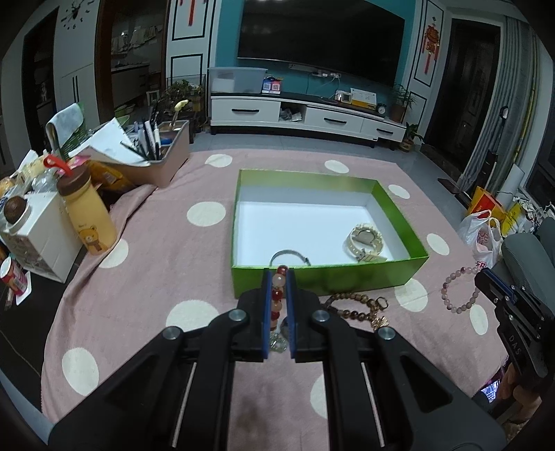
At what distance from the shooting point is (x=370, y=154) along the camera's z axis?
75.36 inches

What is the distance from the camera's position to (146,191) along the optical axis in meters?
0.38

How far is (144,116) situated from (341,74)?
2.53 metres

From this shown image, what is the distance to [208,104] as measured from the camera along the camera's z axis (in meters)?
1.63

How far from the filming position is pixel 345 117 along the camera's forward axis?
1788mm

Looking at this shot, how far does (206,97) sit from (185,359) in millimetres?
2068

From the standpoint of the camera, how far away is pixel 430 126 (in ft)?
7.04

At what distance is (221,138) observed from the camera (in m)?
1.72

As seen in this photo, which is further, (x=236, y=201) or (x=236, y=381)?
(x=236, y=201)

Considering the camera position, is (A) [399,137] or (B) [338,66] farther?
(A) [399,137]

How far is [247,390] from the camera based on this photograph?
6.82 inches

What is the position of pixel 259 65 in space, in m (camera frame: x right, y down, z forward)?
(-0.173, -1.465, 1.635)

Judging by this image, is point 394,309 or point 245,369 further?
point 394,309

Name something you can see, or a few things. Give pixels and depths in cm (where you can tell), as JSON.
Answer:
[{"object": "gold watch", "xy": [364, 240], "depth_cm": 35.1}, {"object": "red bead bracelet", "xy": [277, 298]}, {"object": "pink dotted bench", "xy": [156, 263], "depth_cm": 27.8}, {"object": "thin silver bangle", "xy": [289, 256]}, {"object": "pink bead bracelet", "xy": [457, 288]}, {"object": "green box", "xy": [326, 277], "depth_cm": 24.0}]

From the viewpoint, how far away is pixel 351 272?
23.9 cm

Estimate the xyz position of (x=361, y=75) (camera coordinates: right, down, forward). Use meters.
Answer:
(0.874, -1.494, 1.710)

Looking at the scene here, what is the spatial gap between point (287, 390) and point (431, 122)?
3216mm
